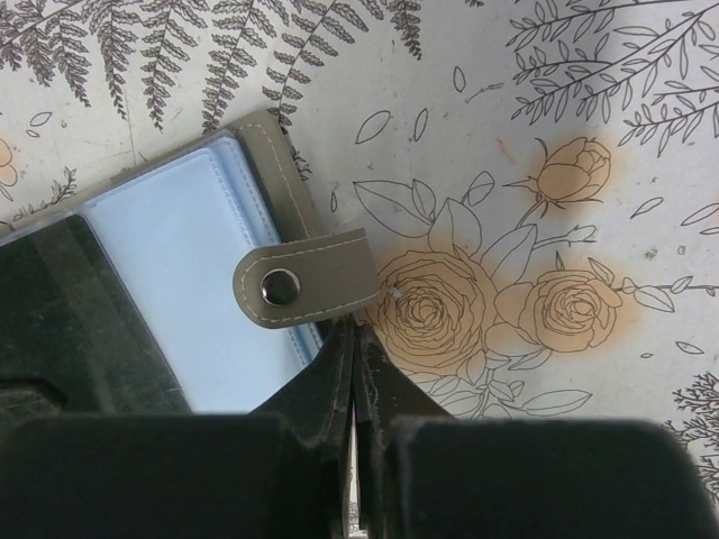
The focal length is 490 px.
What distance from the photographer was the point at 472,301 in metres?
0.146

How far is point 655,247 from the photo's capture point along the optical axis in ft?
0.433

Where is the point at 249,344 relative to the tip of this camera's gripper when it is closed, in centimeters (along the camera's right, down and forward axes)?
(-3.5, 0.5, 1.1)

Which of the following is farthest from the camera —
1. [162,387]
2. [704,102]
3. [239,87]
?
[162,387]

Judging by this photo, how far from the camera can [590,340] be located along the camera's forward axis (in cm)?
14.3

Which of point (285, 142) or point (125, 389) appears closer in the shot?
point (285, 142)

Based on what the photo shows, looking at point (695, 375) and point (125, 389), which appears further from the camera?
point (125, 389)

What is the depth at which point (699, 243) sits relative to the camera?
0.425 ft

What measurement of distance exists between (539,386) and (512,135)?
0.250ft

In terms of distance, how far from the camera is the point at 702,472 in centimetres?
14.7

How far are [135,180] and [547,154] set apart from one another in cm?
12.2

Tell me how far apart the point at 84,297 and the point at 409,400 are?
0.425 ft

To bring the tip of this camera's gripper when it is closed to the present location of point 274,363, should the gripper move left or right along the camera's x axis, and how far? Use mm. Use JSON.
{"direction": "left", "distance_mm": 27}

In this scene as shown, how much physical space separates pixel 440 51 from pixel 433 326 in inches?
3.09

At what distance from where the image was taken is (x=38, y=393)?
0.543 ft

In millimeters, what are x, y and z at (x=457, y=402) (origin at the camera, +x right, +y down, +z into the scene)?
(32, 43, 156)

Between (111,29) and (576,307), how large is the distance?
0.160m

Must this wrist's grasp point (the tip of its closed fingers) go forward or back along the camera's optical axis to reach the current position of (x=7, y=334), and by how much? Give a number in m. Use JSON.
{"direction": "forward", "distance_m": 0.023}

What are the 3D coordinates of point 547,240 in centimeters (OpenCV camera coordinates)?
(5.3, -0.8, 13.7)

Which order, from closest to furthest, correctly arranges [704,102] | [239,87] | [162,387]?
1. [704,102]
2. [239,87]
3. [162,387]

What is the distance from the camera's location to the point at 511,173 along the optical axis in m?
0.134

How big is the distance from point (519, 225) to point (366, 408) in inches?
3.11

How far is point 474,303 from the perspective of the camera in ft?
0.479

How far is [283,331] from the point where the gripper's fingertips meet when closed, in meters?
0.025

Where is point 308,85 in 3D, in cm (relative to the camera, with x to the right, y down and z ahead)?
(-1.4, -5.2, 13.8)

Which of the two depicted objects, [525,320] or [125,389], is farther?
[125,389]

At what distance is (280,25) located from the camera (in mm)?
134
